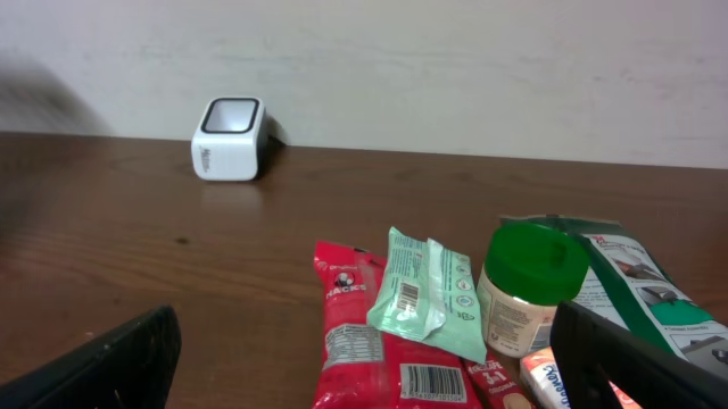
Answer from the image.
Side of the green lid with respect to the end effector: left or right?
Right
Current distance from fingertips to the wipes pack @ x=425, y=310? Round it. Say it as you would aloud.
Seventeen centimetres
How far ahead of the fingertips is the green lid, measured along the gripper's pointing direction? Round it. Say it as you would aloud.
Fourteen centimetres
